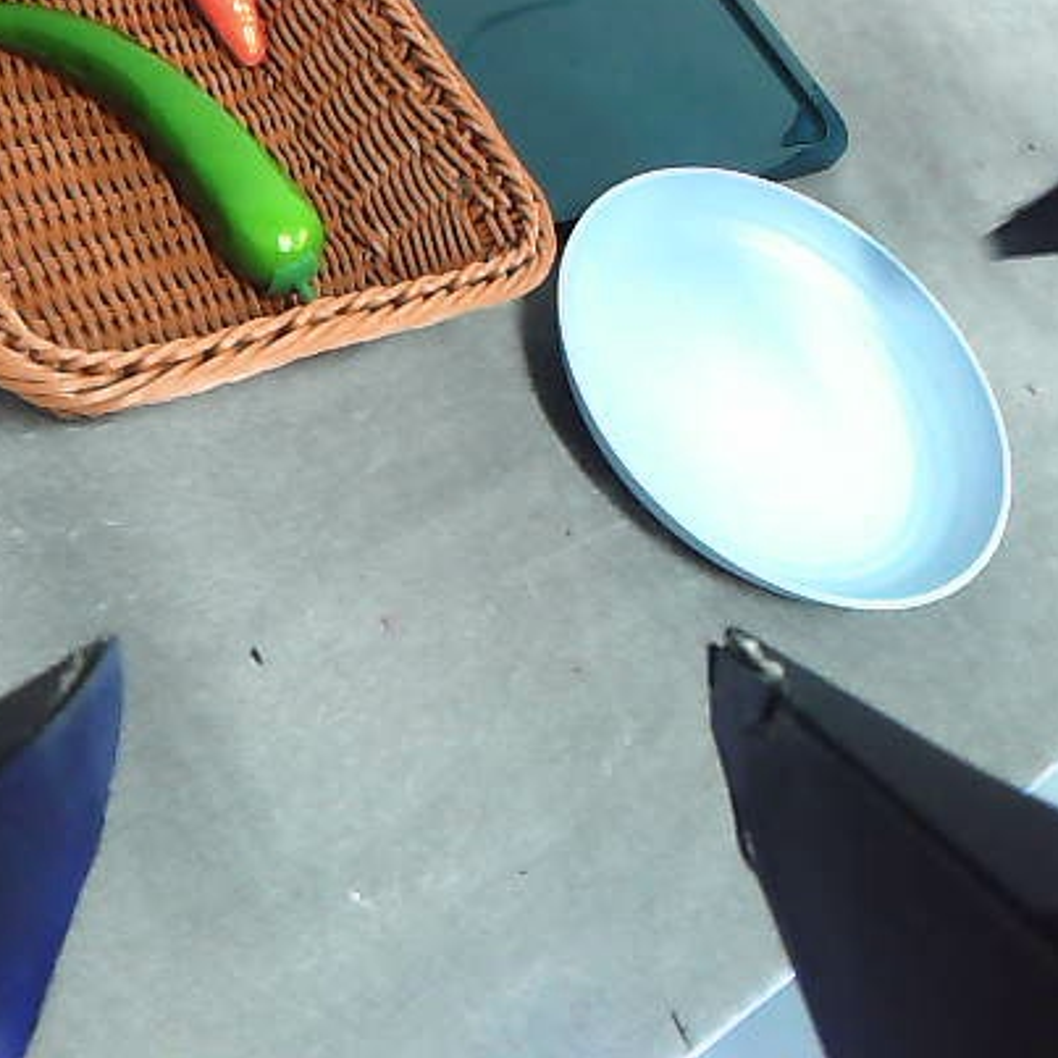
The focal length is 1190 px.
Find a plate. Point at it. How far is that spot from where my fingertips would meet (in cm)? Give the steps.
Where the fingertips would meet: at (420, 672), depth ≈ 13.3 cm
Plate: at (783, 392), depth ≈ 47.8 cm
Ahead = object depth − fingertip depth = 47.8 − 13.3 = 34.5 cm
Right of the fingertips ≈ 14.5 cm
Down from the fingertips ≈ -4.3 cm
Total distance = √(ahead² + right² + down²) = √(34.5² + 14.5² + (-4.3)²) = 37.7 cm
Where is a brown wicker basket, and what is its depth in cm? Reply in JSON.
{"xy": [64, 363], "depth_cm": 30.1}
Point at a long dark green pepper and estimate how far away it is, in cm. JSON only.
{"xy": [153, 116], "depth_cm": 38.9}
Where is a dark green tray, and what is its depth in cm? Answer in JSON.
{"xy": [613, 51], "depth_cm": 55.0}
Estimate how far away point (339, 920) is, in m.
0.316
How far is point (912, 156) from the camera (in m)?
0.601
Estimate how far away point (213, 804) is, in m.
0.319
